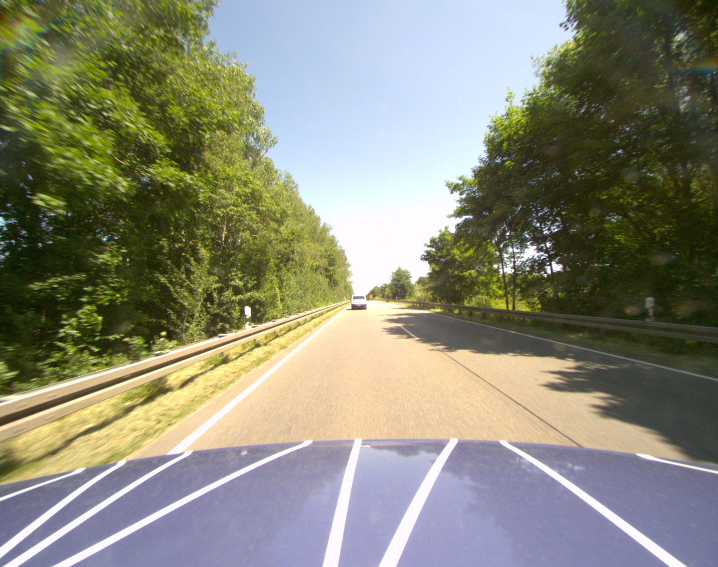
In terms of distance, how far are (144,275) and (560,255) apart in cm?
1801

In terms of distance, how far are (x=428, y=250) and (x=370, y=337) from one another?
23.5m

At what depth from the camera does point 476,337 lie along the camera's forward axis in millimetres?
10392

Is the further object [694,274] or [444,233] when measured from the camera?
[444,233]

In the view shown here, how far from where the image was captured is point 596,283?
1151 cm

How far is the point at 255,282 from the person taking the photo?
1831 centimetres

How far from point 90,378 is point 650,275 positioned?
59.2 feet

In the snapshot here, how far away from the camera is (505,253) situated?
20.8 metres

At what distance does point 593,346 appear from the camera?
7.97m

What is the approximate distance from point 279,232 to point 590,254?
1482 centimetres

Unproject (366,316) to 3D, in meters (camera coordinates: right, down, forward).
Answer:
(0.61, 2.57, 21.98)

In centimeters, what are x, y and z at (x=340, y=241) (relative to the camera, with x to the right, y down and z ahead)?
(-444, -1004, 6946)

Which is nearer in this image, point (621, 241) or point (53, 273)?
point (53, 273)

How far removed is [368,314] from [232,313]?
12487 millimetres

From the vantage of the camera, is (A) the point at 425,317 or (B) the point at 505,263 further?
(B) the point at 505,263

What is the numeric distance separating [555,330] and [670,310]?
3038 millimetres

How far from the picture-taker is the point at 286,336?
11.5m

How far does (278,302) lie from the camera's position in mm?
18552

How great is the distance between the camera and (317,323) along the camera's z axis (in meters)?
16.7

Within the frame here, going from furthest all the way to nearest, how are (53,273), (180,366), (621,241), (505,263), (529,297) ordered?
(505,263)
(529,297)
(621,241)
(53,273)
(180,366)

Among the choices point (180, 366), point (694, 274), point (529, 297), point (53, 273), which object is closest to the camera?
point (180, 366)

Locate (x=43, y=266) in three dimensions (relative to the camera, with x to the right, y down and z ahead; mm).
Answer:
(-7922, -411, 7148)

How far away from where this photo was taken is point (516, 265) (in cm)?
2044
